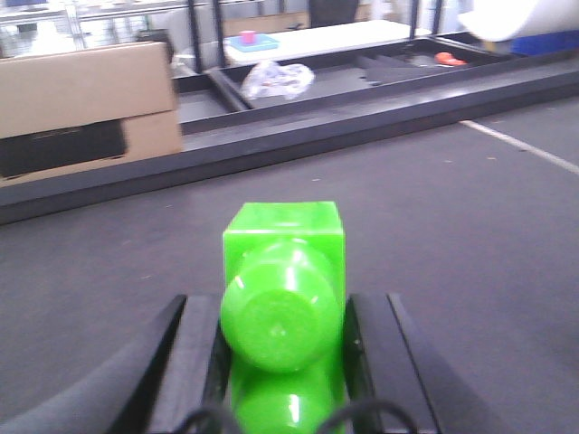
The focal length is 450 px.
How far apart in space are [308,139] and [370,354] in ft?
3.12

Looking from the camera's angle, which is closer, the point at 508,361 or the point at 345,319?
the point at 345,319

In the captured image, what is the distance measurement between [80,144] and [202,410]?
1028mm

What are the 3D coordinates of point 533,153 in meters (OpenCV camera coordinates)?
(0.549, -0.095, 0.976)

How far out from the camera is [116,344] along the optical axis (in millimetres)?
626

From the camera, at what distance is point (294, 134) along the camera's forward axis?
1014 mm

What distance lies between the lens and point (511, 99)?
119.4 centimetres

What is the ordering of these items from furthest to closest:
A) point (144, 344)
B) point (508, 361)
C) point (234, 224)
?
point (508, 361) → point (234, 224) → point (144, 344)

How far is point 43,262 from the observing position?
760mm

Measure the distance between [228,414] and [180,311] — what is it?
4.0cm

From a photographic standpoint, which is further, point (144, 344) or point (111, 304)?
point (111, 304)

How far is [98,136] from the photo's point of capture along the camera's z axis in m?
1.00

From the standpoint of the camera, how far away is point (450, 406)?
0.07 meters

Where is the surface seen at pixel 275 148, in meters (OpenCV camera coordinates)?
(-0.009, -0.109, 0.998)

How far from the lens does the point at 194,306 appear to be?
4.22 inches

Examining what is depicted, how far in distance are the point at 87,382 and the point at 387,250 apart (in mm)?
696

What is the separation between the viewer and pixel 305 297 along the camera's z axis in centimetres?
9.4
